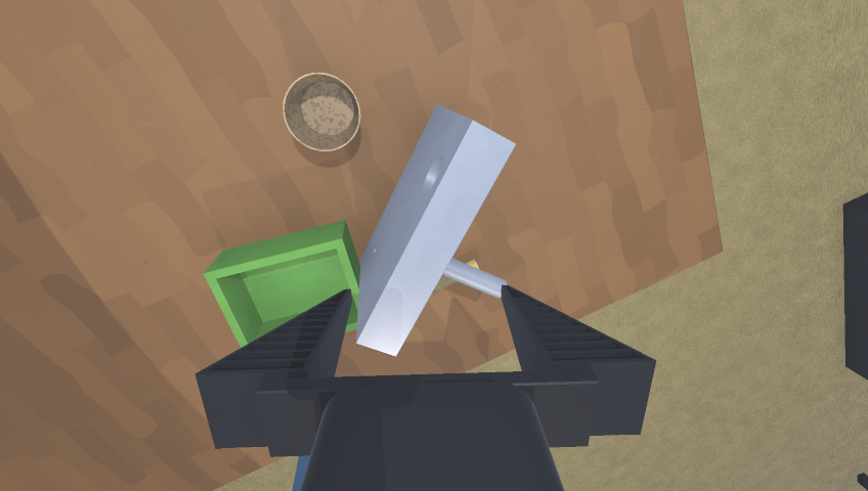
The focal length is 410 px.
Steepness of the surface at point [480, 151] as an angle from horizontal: 0°
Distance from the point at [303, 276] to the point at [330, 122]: 13.0 centimeters
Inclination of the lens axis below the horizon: 66°
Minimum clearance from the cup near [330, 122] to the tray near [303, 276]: 6.3 centimeters
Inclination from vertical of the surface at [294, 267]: 90°
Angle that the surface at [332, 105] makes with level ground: 0°
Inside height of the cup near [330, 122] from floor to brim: 3.6 centimeters
